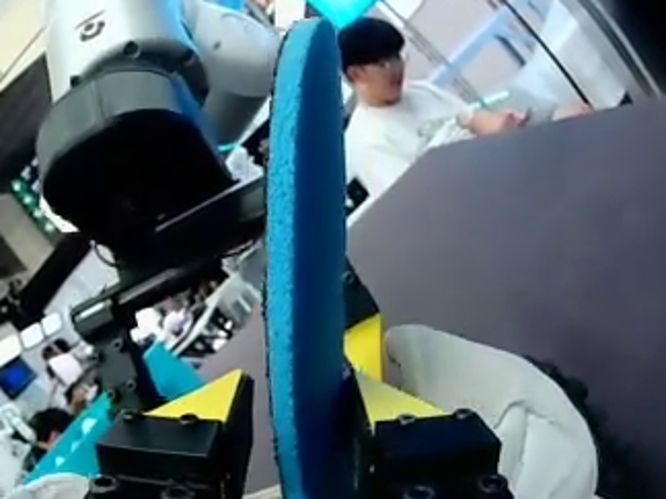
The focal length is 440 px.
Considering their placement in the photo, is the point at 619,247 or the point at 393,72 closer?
the point at 619,247

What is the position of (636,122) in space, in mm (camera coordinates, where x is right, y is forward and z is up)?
(284, 319, 109)

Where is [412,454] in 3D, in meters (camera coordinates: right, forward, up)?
(0.015, 0.075, -0.039)

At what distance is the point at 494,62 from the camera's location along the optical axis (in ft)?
8.900

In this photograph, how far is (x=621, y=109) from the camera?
0.354m

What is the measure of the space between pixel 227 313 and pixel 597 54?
238.5 cm

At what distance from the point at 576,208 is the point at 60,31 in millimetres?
394

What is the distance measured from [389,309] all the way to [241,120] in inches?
10.23

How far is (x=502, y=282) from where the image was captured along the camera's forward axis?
0.338 metres

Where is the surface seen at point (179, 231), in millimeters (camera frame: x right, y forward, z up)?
(-67, 182, 7)

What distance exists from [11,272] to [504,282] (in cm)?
698.5

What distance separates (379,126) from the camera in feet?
4.483

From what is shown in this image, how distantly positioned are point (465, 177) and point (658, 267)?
1.420ft

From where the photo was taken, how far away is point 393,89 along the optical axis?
1.315m

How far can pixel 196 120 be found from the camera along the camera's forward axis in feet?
0.494

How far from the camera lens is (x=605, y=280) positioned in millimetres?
237

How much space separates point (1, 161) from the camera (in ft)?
15.349

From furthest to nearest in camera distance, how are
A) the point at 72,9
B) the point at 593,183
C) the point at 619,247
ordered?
1. the point at 593,183
2. the point at 619,247
3. the point at 72,9

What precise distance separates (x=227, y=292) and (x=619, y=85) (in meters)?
2.401

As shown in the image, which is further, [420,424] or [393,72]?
[393,72]

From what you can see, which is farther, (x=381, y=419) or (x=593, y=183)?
(x=593, y=183)

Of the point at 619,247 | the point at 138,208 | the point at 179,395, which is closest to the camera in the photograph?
the point at 138,208

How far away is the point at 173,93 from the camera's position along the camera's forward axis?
143mm
